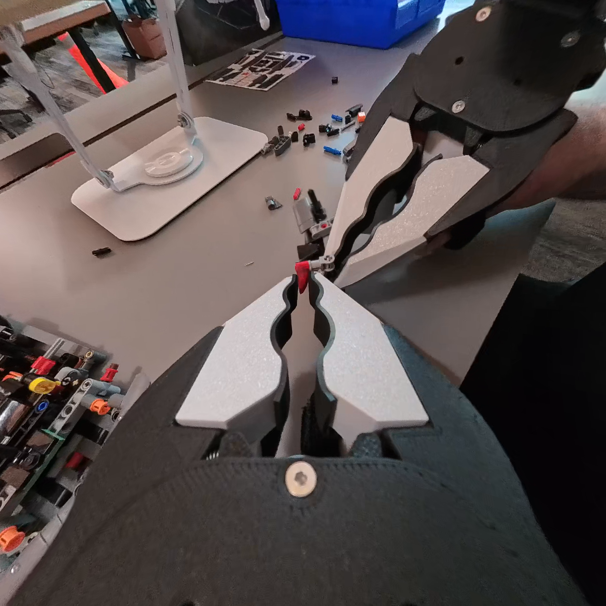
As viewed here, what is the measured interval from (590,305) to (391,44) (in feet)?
1.718

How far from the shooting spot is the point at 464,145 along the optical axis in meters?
0.128

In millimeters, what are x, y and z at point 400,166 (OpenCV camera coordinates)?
(54, -76, 141)

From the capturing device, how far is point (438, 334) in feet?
0.581

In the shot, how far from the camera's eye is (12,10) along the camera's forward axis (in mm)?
161

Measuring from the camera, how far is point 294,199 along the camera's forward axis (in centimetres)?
26.9

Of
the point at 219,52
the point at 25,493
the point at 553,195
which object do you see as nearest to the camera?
the point at 25,493

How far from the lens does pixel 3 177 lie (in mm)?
379

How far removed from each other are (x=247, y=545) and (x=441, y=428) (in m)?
0.048

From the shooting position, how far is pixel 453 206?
0.423ft

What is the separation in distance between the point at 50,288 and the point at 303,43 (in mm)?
629

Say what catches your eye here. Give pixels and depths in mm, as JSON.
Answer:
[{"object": "sticker sheet", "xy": [262, 68], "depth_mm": 475}, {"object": "grey connector", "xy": [323, 262], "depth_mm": 151}, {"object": "grey sub-assembly", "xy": [308, 213], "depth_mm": 198}]

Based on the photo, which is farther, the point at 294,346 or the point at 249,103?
the point at 249,103

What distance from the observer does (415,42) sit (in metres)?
0.446

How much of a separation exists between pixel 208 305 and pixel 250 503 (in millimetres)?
185

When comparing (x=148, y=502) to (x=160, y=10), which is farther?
(x=160, y=10)

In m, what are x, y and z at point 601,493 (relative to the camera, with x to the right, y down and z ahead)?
(0.142, 0.091, 0.121)

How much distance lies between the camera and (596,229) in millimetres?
1097
